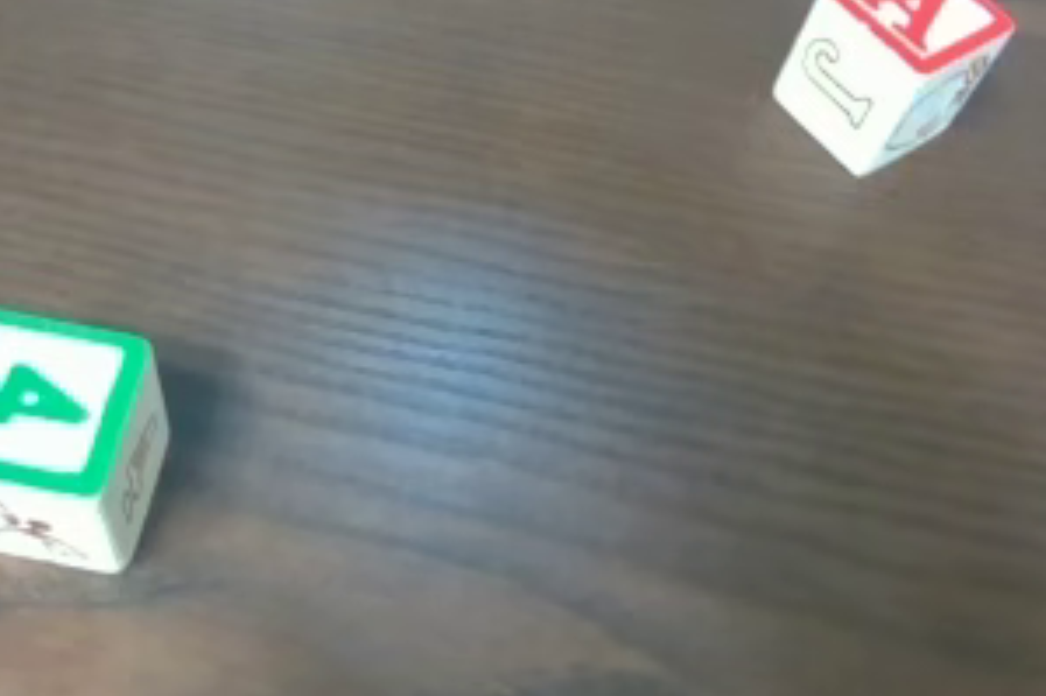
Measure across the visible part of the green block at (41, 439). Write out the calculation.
Physical size ~ 4.1 cm
Edges: (17, 558), (65, 321)
Size in the image = sqrt((65 - 17)**2 + (558 - 321)**2) = 242 px
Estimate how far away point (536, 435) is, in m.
0.210
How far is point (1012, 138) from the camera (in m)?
0.255
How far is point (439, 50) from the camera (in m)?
0.255
